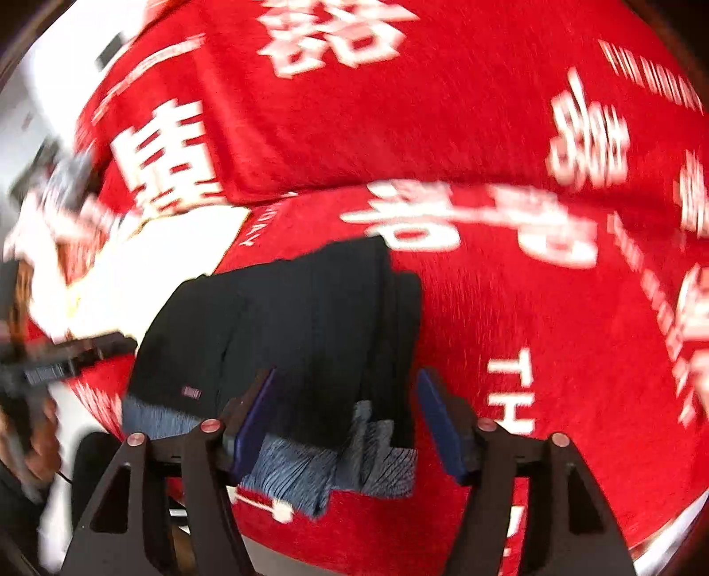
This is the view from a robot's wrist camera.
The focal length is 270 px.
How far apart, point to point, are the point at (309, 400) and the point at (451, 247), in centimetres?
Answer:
Roughly 23.7 centimetres.
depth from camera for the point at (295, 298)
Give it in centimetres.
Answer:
Roughly 20.8 centimetres.
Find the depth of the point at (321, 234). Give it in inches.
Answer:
Roughly 14.9 inches.
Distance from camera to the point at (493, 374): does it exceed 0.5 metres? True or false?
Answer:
False.
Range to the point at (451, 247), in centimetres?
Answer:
Roughly 30.2 centimetres.
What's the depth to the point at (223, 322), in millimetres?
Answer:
Roughly 219 millimetres.
